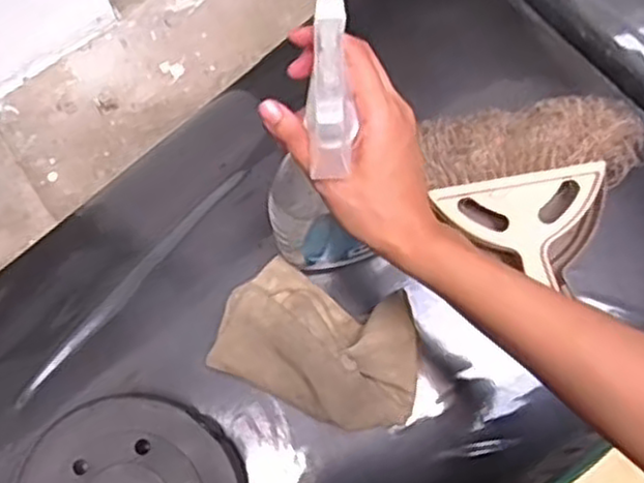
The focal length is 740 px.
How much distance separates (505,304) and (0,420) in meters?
0.41

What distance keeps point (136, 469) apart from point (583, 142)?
1.353 ft

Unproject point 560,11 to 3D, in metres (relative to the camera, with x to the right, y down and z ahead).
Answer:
(0.219, -0.209, 0.736)

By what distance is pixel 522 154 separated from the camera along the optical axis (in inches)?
22.84

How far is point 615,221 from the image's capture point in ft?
2.05

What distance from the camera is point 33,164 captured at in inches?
48.75

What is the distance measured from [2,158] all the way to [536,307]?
1.14m

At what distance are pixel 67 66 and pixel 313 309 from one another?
3.139 ft

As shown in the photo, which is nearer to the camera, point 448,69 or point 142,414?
point 142,414

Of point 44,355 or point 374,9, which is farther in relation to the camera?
point 374,9

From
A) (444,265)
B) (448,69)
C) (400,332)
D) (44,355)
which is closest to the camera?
(444,265)

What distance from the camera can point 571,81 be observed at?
2.260 feet

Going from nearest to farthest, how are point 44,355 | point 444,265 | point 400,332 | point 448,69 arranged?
point 444,265 < point 400,332 < point 44,355 < point 448,69

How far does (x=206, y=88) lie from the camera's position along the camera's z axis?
4.292 ft

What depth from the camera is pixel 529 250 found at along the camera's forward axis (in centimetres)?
55.9

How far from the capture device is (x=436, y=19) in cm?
68.4

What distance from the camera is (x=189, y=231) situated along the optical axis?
621 millimetres

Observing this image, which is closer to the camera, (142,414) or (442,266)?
(442,266)

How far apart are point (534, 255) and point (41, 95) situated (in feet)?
3.29

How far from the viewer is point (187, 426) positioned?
0.53m

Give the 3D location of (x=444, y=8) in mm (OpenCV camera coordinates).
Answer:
(106, -201, 688)

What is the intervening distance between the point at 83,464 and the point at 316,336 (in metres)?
0.20

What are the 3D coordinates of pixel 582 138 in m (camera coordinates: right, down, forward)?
(0.192, -0.074, 0.578)
